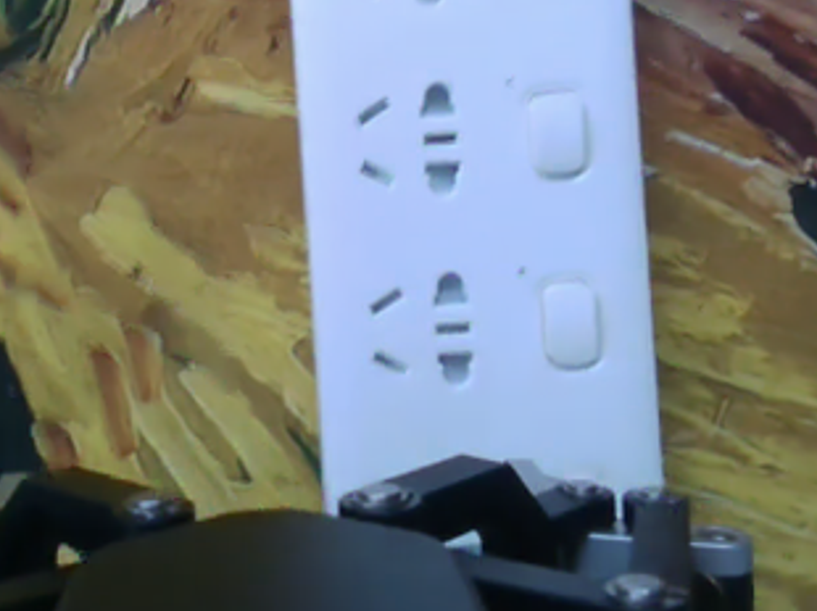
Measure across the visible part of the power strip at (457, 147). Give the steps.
True size ≈ 7.3 cm
Opposite edges: (300, 158), (639, 135)
Apparent size = √((639 - 300)² + (158 - 135)²) = 340 px
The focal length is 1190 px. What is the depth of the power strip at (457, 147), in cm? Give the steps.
Distance = focal length · true size / apparent size = 1190 · 7.3 / 340 = 25.6 cm
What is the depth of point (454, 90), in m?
0.26
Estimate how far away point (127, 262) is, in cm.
28.4
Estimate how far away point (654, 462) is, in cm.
25.8
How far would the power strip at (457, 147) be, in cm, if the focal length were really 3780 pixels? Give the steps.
Distance = focal length · true size / apparent size = 3780 · 7.3 / 340 = 81.2 cm
